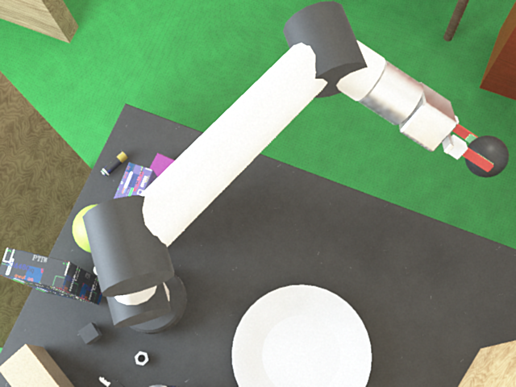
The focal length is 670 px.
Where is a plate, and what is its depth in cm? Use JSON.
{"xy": [301, 342], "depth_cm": 106.0}
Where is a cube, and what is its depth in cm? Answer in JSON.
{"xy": [90, 333], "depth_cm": 106.3}
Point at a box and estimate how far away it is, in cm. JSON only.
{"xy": [51, 276], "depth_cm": 92.9}
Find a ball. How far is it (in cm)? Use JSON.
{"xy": [490, 153], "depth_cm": 88.0}
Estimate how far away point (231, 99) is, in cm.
203.2
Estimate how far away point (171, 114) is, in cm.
203.0
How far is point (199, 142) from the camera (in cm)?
78.0
